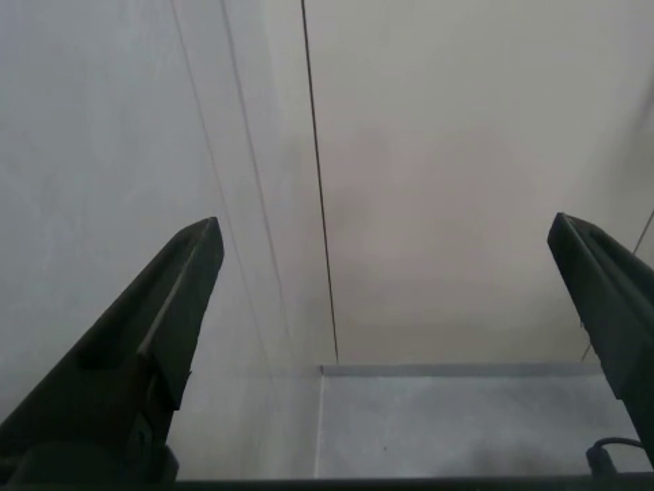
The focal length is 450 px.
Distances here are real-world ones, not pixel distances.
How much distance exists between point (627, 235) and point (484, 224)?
184 mm

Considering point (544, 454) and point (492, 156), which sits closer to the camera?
point (492, 156)

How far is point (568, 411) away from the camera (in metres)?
0.730

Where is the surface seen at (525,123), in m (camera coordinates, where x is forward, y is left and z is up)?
(0.444, -0.205, 0.126)

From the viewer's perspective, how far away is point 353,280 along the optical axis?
59.9 centimetres

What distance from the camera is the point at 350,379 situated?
0.769m

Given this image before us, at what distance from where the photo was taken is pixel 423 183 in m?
0.495

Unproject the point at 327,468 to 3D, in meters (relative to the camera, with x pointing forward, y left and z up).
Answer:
(0.677, -0.002, -0.344)

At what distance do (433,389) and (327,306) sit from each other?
27.6 cm

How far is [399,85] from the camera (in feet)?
1.397

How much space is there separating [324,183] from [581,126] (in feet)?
0.910

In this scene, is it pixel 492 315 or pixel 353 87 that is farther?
pixel 492 315

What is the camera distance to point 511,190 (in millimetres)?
495

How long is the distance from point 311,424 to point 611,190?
519 mm

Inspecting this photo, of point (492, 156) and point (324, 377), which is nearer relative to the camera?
point (492, 156)

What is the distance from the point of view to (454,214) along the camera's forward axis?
0.520 m

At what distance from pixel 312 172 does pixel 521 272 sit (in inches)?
12.15

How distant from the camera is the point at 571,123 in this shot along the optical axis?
1.446ft

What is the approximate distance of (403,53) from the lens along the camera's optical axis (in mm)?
407

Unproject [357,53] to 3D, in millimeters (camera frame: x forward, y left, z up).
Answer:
(410, -29, 177)

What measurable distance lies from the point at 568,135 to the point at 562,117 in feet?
0.076
